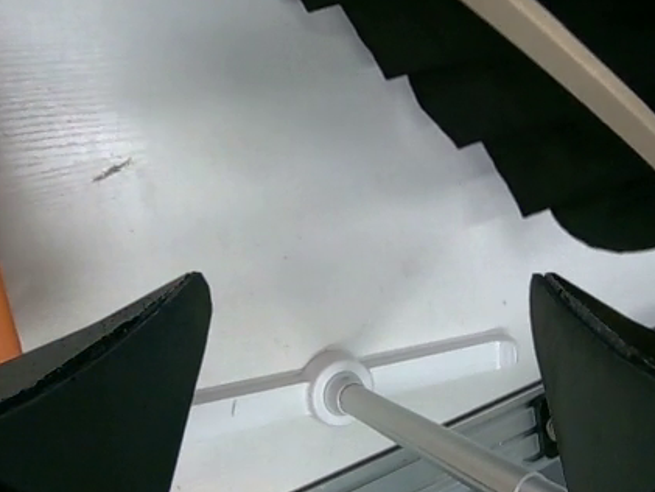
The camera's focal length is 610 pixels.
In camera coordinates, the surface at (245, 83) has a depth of 48cm.
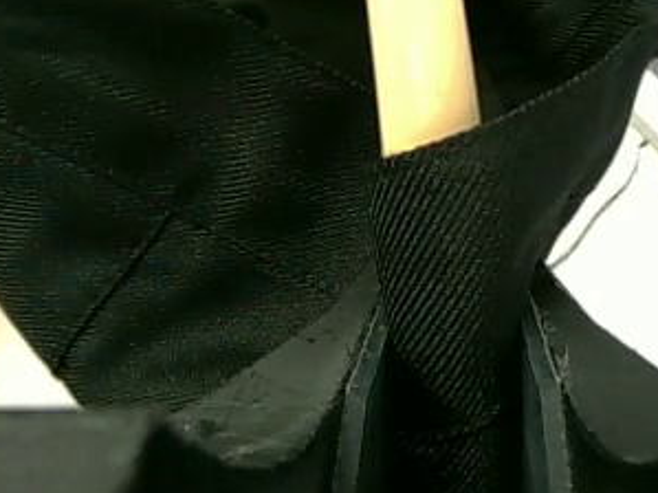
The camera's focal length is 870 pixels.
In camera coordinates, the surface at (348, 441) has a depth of 8cm.
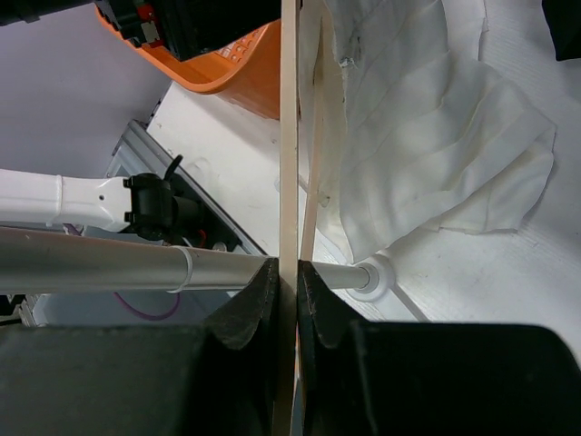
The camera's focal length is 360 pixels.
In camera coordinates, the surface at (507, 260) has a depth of 37cm.
